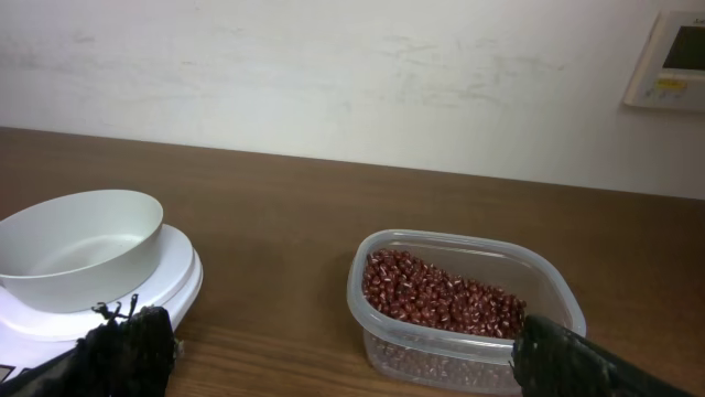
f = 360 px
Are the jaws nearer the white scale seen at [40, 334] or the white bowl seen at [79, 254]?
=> the white scale
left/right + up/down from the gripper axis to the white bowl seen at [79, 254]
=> left 24.1 cm, then down 10.5 cm
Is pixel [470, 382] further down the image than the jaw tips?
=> yes
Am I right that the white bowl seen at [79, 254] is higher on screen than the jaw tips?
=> yes
